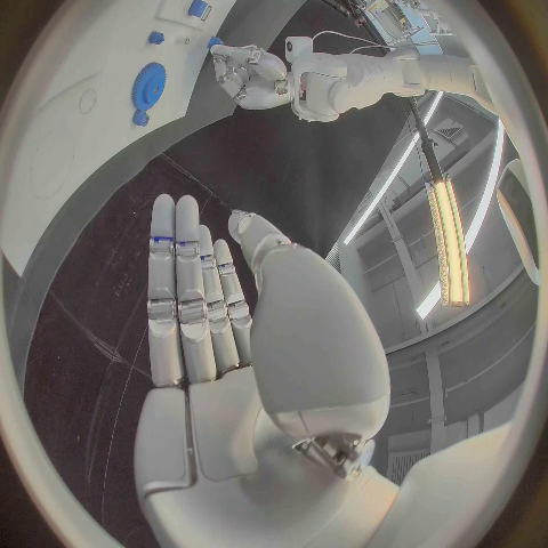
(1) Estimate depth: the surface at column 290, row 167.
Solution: About 87.1 cm
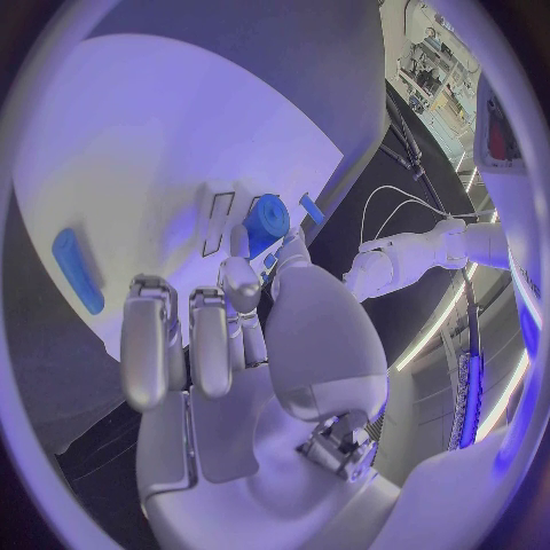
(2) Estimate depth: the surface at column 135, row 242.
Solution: About 7.9 cm
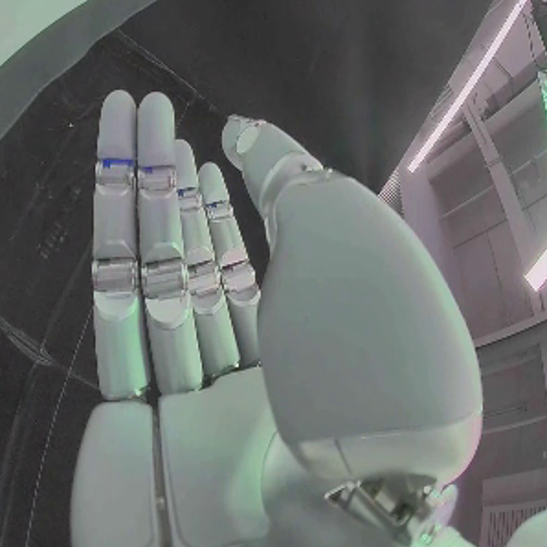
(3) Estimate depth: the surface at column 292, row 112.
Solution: About 96.5 cm
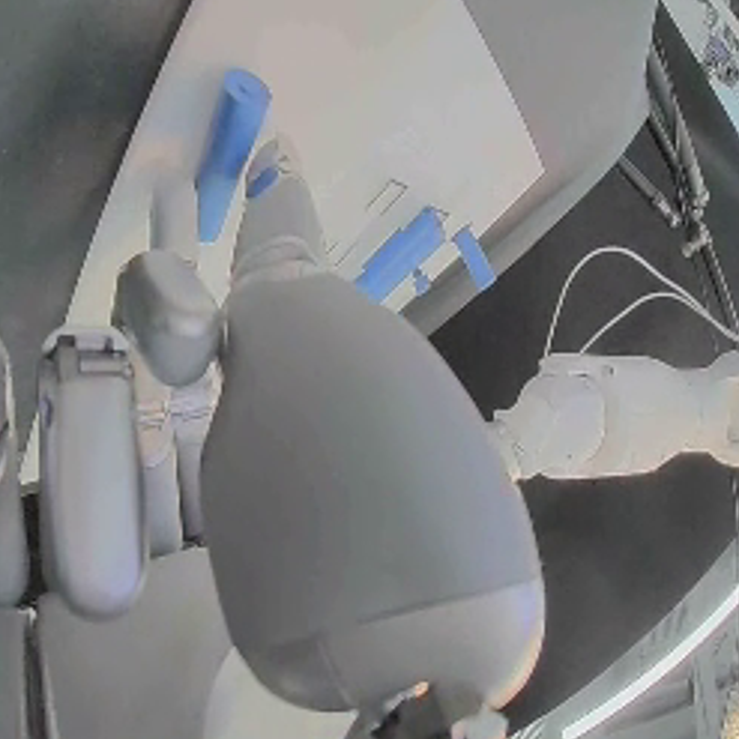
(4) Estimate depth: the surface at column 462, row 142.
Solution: About 22.3 cm
